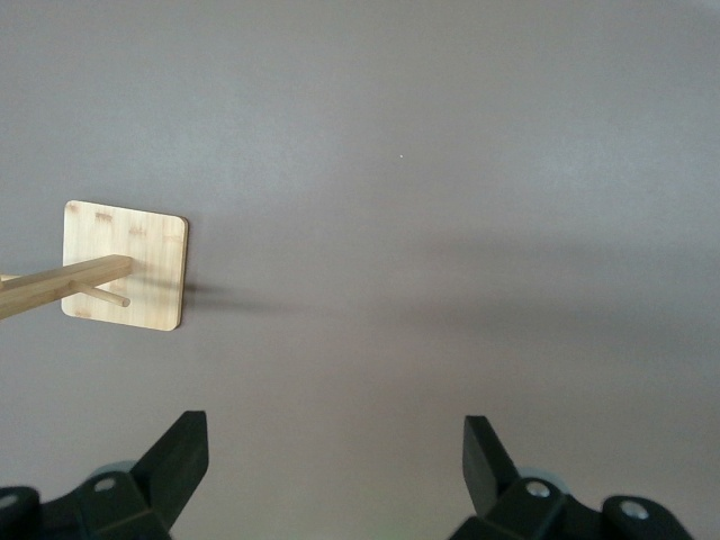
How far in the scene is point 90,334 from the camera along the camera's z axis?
0.619m

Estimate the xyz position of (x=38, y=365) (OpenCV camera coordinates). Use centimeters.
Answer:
(-47.0, 13.1, 62.6)

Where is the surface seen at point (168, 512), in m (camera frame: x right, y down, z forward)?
(-0.057, 0.070, 0.127)

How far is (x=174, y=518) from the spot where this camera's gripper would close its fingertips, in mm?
59

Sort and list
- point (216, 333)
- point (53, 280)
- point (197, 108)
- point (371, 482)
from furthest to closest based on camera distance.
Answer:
point (371, 482), point (216, 333), point (197, 108), point (53, 280)

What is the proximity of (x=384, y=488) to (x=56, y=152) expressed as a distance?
2.175 feet

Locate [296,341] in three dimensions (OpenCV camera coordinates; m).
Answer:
(-0.095, 0.095, 0.621)

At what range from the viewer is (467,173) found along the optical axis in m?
0.582

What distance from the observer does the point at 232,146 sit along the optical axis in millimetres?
574

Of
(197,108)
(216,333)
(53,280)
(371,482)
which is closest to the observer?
(53,280)

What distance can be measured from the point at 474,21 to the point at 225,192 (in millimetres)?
390

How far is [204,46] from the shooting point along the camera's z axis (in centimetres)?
55.3

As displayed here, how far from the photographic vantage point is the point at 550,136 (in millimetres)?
574

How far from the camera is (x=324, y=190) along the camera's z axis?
585mm

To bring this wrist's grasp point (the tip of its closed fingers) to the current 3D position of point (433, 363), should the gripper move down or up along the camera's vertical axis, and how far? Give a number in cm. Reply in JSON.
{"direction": "down", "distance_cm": 6.6}

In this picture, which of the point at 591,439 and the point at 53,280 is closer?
the point at 53,280

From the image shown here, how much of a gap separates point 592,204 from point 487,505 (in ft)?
1.849

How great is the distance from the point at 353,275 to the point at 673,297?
45.4 centimetres

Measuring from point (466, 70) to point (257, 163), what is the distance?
0.298 metres

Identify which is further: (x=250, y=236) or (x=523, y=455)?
(x=523, y=455)

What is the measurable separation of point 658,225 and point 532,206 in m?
0.179

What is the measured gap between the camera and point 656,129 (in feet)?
1.880

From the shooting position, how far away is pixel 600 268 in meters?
0.605

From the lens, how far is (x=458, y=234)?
1.954 feet

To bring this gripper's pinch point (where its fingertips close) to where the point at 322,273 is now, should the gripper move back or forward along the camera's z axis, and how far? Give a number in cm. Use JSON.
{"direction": "forward", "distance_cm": 44.0}

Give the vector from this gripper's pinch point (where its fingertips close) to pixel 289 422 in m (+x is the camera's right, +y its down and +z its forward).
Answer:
(-0.099, 0.156, 0.478)
